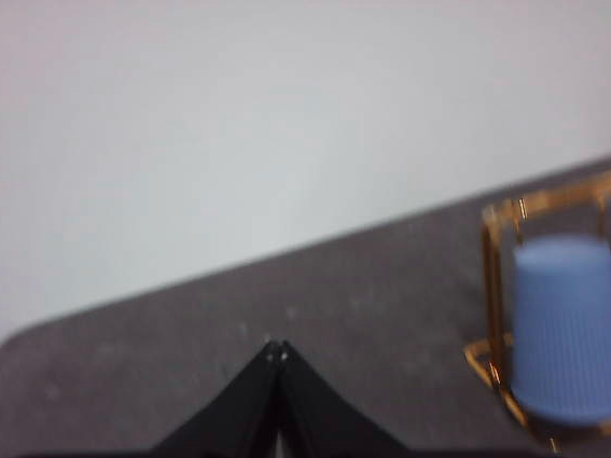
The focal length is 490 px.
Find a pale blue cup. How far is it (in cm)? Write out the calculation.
Position in the image: (563, 365)
Opposite edges: (562, 235), (562, 422)
Apparent size = 422 − 235 = 187 px
True size ≈ 12.6 cm
Depth = focal length × true size / apparent size = 490 × 12.6 / 187 = 33.0 cm
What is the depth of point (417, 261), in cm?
66.1
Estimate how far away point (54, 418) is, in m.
0.540
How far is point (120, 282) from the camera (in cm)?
76.5
